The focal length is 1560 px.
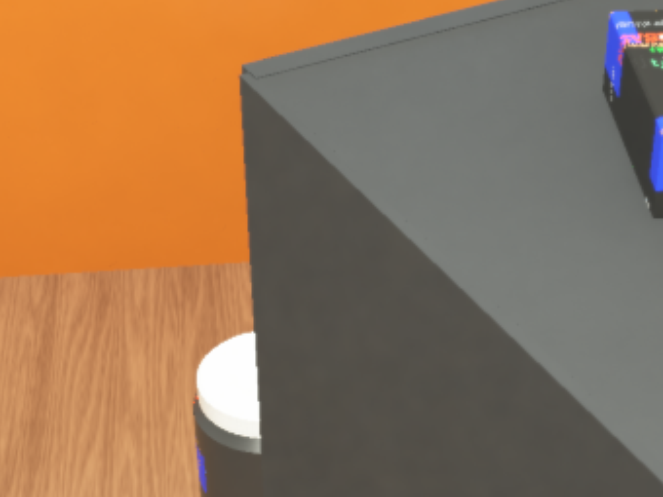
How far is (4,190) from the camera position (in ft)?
3.387

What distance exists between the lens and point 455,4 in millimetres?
988

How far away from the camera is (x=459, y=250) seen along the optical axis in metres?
0.430

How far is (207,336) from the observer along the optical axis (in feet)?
3.309

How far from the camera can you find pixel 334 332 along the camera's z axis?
50.5 centimetres

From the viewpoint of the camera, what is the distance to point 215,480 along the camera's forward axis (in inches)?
30.77

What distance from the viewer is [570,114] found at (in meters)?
0.493
